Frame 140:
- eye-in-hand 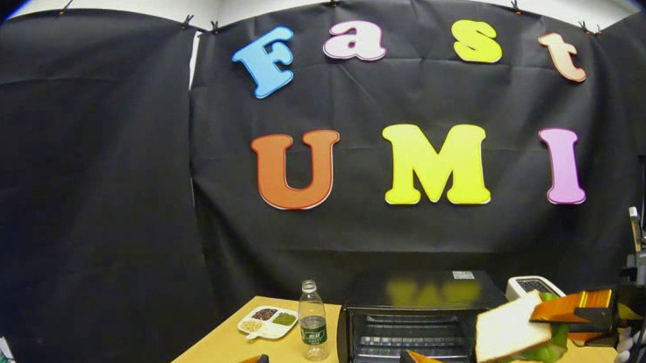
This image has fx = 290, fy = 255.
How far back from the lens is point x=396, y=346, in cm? Judging by eye, point x=396, y=346 is 46.7 centimeters from the camera.
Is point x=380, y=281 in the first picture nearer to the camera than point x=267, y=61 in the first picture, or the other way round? Of point x=267, y=61 in the first picture and point x=380, y=281 in the first picture, nearest the camera position is point x=380, y=281 in the first picture.
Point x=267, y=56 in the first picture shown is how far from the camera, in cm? From where the picture was taken, point x=267, y=56 in the first picture shown is about 93.5 centimeters away.
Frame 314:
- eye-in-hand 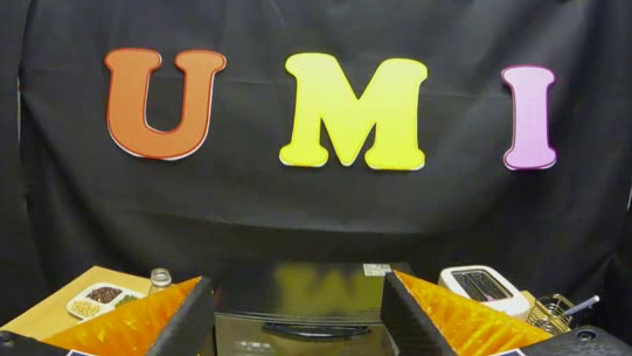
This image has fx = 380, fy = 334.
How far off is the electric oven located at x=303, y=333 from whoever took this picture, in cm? The picture puts the electric oven located at x=303, y=333 at a depth of 42.6 centimeters.
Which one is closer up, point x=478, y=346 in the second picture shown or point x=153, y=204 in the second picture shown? Looking at point x=478, y=346 in the second picture shown and point x=153, y=204 in the second picture shown, what sits nearer the lens is point x=478, y=346 in the second picture shown.
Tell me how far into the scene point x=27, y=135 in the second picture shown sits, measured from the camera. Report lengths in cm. The camera depth at point x=27, y=135 in the second picture shown is 72.9 centimeters.
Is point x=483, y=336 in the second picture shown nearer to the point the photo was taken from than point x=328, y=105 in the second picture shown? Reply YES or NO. YES.
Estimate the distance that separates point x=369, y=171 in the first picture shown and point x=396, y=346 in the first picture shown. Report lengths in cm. The direct distance between point x=369, y=171 in the first picture shown and point x=396, y=346 in the first picture shown works out to 56.9 centimeters.
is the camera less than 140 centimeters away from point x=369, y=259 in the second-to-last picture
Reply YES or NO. YES.
